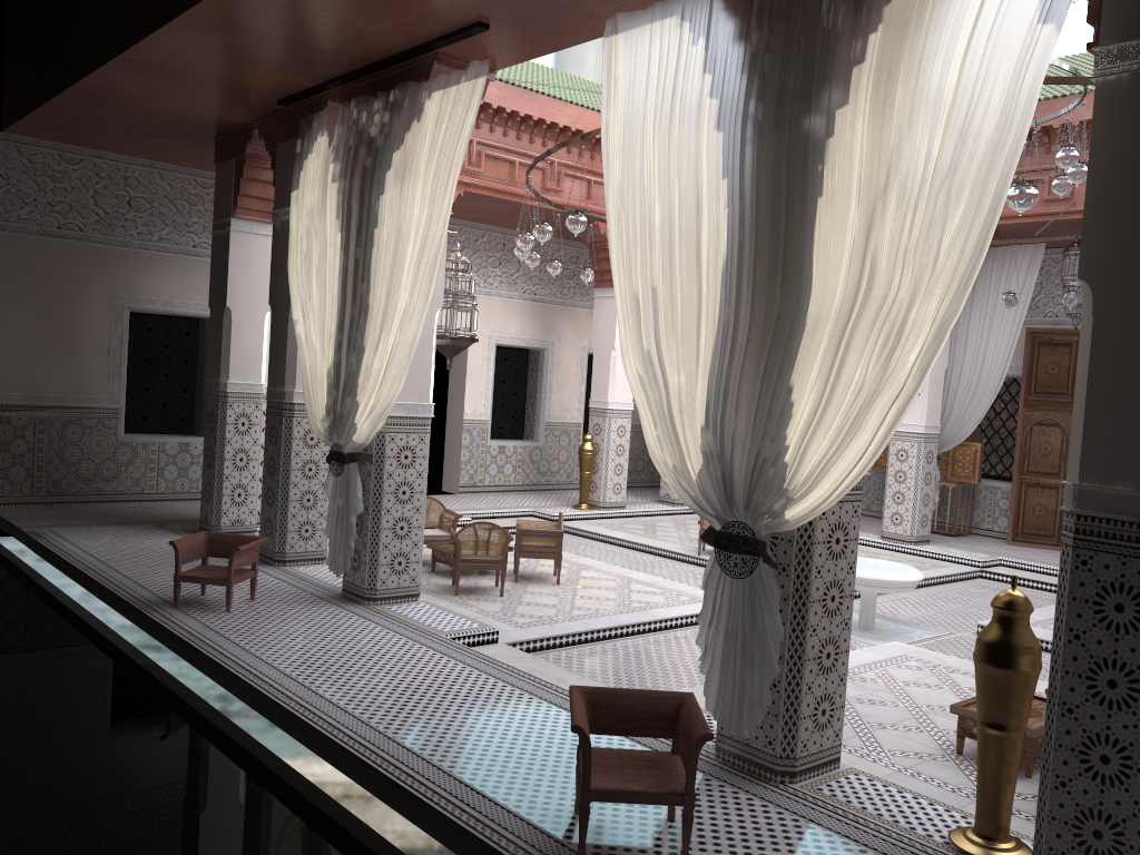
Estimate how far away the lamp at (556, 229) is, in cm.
506.1
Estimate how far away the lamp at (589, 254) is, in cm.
531.9
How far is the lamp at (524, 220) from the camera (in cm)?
445.9
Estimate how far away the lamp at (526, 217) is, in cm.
415.1
